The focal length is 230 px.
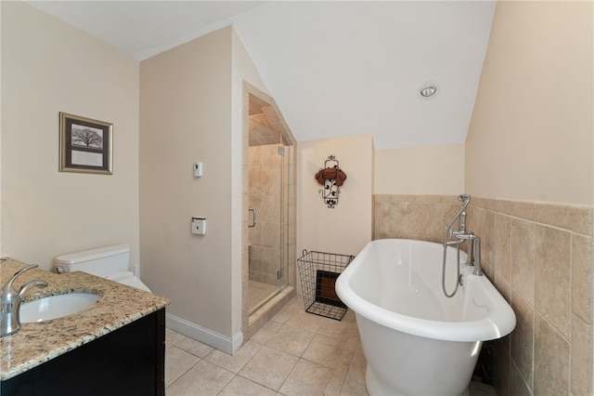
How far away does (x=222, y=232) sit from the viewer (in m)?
1.81

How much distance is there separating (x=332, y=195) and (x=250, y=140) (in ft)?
3.50

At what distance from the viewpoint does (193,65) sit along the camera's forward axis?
1.94 metres

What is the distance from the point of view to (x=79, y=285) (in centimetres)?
104

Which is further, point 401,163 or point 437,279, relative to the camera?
point 401,163

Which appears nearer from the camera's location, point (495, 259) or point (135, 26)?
point (495, 259)

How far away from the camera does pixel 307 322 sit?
87.1 inches

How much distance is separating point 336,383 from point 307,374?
0.20m

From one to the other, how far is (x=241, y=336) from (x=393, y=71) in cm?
247

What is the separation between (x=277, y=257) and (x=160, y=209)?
132 cm

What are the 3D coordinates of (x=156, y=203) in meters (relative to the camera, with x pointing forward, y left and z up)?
(2.17, 1.31, -0.05)

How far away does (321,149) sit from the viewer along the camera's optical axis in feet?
8.64

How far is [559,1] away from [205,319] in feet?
8.67

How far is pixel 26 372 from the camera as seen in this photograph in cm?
59

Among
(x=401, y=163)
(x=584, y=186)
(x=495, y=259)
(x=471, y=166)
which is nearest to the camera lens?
(x=584, y=186)

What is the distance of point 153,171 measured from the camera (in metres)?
2.18

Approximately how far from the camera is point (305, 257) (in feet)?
8.96

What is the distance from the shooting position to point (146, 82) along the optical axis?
2227mm

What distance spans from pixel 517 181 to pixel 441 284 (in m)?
1.22

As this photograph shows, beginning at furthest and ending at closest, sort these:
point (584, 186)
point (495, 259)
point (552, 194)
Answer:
point (495, 259)
point (552, 194)
point (584, 186)

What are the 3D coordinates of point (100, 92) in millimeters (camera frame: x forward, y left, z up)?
(2008, 1692, 908)

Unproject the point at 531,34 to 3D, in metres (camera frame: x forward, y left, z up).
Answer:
(1.05, -1.06, 0.74)

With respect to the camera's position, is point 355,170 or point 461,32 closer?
point 461,32
